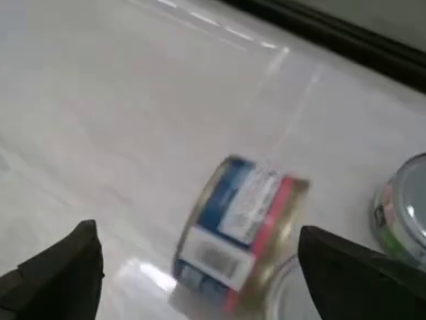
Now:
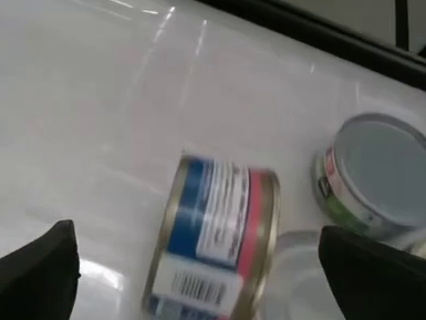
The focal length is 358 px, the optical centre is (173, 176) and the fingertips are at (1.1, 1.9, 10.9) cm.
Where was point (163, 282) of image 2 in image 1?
[189, 249]
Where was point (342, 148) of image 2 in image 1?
[402, 181]
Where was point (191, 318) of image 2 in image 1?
[209, 285]
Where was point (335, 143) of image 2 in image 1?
[396, 175]
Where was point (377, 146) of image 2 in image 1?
out of view
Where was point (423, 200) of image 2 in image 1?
out of view
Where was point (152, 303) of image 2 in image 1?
[179, 267]
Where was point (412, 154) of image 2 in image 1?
out of view
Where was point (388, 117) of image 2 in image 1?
out of view
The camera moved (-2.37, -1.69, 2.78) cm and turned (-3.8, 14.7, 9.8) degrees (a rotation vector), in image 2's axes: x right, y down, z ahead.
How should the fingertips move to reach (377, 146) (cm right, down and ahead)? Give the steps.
Match in image 1: out of view, so can't triangulate
Estimated depth: about 23.1 cm
Right of the camera = (x - centre x) * depth / focal length = (377 - 173) * 23.1 / 358 = 13.2 cm
Down from the camera = (y - centre y) * depth / focal length = (146 - 176) * 23.1 / 358 = -1.9 cm
Offset = (right, down, depth) - fingertips = (13.2, -1.9, 23.1) - (1.1, 1.9, 10.9) = (12.1, -3.8, 12.2) cm
Would the fingertips close on that exact spot? no
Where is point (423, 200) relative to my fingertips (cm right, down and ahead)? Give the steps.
Match in image 1: out of view, so can't triangulate
Estimated depth: about 21.3 cm
Right of the camera: about 15.1 cm
Down from the camera: about 1.5 cm
Offset = (right, down, depth) - fingertips = (15.1, 1.5, 21.3) - (1.1, 1.9, 10.9) = (14.0, -0.4, 10.4) cm
Would the fingertips close on that exact spot? no
